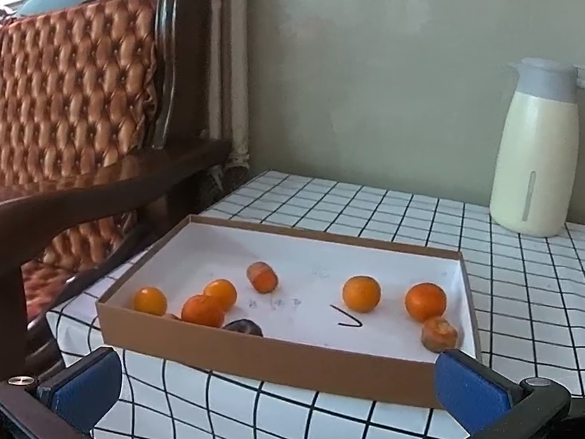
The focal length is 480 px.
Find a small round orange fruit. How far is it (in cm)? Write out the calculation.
Pixel: (423, 302)
Edges: (405, 308), (445, 294)
Span in the image = √((445 - 405)² + (308 - 294)²) = 42 px
Real span ≈ 4.3 cm
Depth = focal length × real span / span in the image = 480 × 4.3 / 42 = 49.1 cm
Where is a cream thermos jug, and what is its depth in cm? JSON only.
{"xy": [536, 163], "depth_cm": 62.9}
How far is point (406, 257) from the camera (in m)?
0.522
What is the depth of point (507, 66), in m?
0.714
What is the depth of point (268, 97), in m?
0.907
